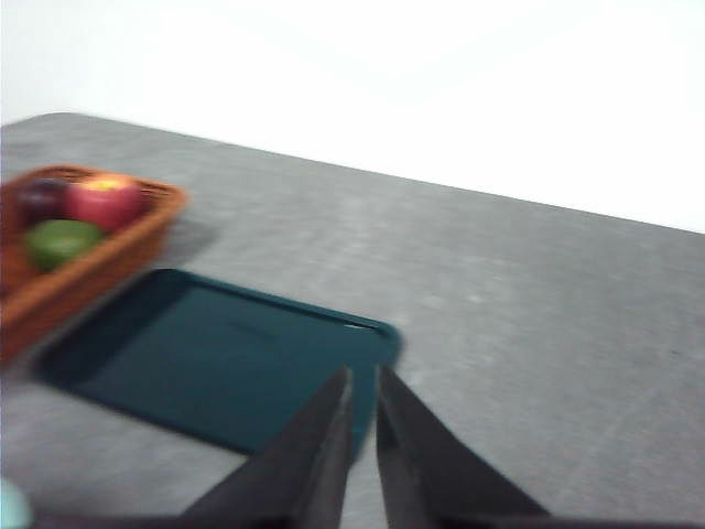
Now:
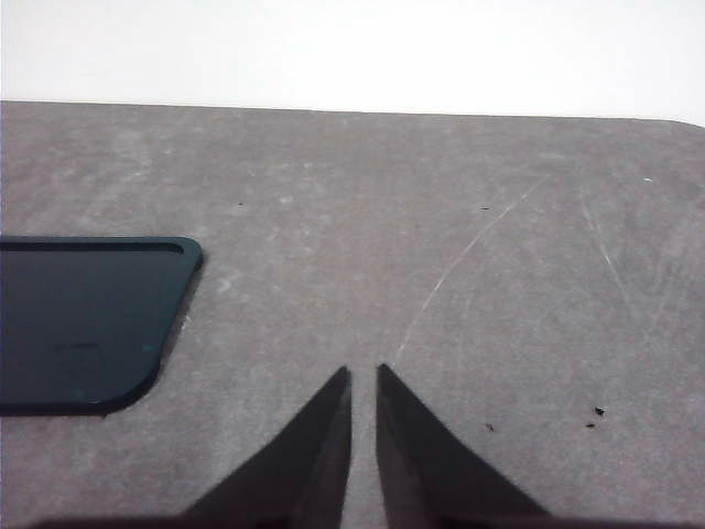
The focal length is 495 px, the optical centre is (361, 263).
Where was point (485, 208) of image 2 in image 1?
[673, 352]
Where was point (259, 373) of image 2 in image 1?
hidden
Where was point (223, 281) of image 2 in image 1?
[414, 375]
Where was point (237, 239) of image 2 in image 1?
[429, 333]
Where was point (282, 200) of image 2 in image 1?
[472, 298]
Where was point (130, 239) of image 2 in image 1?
[348, 315]
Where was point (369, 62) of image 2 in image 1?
[578, 164]
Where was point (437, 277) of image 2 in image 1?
[610, 422]
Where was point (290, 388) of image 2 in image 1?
hidden
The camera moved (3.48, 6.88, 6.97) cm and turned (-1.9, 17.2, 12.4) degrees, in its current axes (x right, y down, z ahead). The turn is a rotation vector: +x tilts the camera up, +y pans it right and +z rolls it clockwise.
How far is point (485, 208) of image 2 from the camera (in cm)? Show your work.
Same point in image 1: (673, 352)
Lens distortion: small
With the camera's turn undone = (673, 352) rotated by (1.9, -17.2, -12.4) degrees = (502, 280)
Shift in y = 280 - 208 = 72 px
Pixels from centre = 280 - 263 = 17 px
Depth = (focal length * move down - pixels from centre * move ahead) / shift = (495 * 6.88 - 17 * 6.97) / 72 = (3405.6 - 118.49) / 72 = 3287.11 / 72 = 45.7 cm
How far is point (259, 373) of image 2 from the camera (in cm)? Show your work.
Same point in image 1: hidden, so can't triangulate
Depth ~ 27.9 cm
